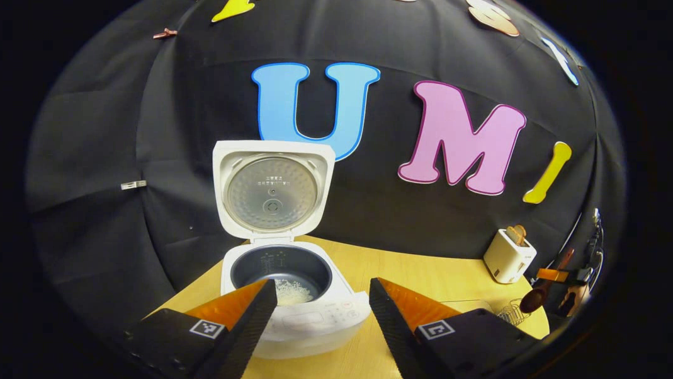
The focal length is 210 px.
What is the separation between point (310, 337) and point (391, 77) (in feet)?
1.909

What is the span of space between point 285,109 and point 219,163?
0.831ft

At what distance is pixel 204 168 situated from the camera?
60.0cm

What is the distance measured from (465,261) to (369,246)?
16.53 inches

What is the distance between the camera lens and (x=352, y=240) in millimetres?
670

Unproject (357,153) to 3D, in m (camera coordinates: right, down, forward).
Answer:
(0.056, -0.105, 0.510)

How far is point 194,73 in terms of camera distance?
0.430 metres

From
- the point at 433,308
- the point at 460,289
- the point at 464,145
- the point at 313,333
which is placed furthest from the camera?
the point at 460,289

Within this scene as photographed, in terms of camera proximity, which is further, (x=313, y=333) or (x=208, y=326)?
(x=313, y=333)

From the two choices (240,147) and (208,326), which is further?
(240,147)

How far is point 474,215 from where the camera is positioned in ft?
1.785

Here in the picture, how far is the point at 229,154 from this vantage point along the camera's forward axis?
312 mm

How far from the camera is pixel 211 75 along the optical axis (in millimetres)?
436

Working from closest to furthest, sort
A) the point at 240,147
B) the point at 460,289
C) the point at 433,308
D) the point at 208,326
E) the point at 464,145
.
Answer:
1. the point at 208,326
2. the point at 433,308
3. the point at 240,147
4. the point at 464,145
5. the point at 460,289

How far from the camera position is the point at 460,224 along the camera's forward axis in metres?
0.572

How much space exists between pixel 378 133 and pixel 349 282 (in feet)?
1.554

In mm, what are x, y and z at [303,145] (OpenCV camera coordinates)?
(-61, -94, 370)

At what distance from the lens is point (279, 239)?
0.459 meters

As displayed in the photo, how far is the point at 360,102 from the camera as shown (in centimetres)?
43.9

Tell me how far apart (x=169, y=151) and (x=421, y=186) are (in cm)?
85.5

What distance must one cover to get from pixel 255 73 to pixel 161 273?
889mm

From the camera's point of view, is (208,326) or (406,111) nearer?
(208,326)

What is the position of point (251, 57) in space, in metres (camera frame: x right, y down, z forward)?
(-0.226, -0.417, 0.407)
